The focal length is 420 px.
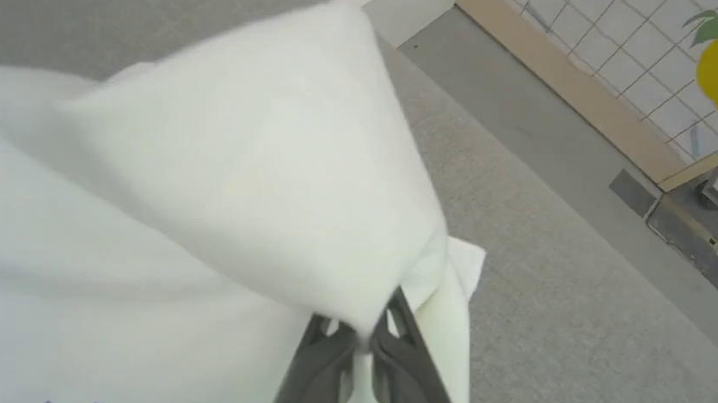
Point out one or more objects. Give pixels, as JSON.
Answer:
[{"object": "white cloth", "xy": [279, 174]}]

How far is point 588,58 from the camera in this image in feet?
2.209

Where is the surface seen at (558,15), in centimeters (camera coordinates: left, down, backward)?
(-30.0, -28.0, -67.1)

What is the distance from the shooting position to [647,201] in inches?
27.87

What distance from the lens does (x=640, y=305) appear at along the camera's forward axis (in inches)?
8.73

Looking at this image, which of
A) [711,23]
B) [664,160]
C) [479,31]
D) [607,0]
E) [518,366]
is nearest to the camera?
[518,366]

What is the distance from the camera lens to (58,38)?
0.695 feet

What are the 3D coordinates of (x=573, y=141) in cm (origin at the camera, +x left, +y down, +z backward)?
(-35.9, -10.0, -73.1)

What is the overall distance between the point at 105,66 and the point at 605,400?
0.945ft

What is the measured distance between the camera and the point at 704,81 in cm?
57.0

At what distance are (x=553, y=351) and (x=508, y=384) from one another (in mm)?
30

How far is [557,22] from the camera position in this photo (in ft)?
2.220

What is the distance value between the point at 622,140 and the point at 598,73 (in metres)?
0.120

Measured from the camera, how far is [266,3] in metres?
0.252

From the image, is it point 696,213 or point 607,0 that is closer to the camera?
point 607,0

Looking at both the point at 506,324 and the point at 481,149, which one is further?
the point at 481,149

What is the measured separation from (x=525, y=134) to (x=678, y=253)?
0.307 metres

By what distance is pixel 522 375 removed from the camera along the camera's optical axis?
0.187 m
